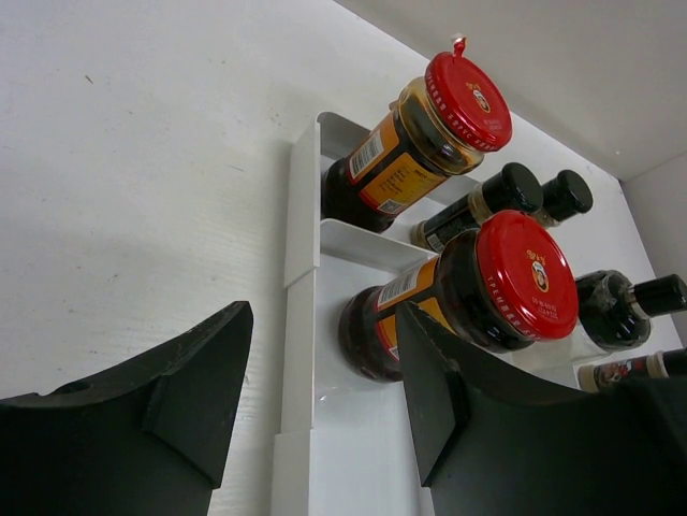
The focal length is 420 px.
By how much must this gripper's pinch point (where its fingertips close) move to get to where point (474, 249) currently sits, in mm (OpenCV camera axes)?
(69, -23, 44)

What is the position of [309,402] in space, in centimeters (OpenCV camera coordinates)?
(-1.4, 7.2, 21.9)

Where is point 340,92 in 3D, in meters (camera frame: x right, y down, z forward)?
(0.005, -0.165, 0.404)

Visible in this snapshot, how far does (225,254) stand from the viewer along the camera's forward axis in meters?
0.270

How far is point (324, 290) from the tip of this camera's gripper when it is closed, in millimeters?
147

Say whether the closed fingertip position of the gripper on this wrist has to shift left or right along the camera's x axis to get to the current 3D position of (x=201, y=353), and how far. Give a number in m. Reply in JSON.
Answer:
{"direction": "left", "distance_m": 0.027}

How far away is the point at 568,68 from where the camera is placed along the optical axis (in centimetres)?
57.4

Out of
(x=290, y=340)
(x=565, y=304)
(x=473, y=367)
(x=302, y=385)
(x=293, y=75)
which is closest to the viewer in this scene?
(x=473, y=367)

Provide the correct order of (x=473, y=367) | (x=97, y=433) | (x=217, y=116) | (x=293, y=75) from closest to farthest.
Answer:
(x=97, y=433) → (x=473, y=367) → (x=217, y=116) → (x=293, y=75)

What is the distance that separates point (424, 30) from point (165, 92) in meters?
0.375

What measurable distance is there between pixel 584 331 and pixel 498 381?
26.5cm

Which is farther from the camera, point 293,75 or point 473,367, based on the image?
point 293,75

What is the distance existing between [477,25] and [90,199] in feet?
1.637

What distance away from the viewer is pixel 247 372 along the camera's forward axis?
24.8 cm

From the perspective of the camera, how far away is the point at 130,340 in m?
0.220

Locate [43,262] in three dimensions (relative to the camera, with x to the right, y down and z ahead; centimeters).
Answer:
(-15.0, -0.1, 21.2)

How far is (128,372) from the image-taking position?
0.276ft

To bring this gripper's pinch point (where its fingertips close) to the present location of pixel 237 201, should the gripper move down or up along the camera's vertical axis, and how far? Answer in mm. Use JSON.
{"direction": "up", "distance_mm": 60}

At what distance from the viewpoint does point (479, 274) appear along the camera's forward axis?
0.189m

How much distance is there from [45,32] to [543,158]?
599mm

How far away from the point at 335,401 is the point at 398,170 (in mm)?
152

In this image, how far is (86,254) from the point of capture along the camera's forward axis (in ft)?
0.737

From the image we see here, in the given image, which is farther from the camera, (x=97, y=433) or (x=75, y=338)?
(x=75, y=338)

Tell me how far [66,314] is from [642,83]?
752mm

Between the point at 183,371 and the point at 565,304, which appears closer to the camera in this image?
the point at 183,371

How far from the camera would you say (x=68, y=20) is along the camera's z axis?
27.4cm

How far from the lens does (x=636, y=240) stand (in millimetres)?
687
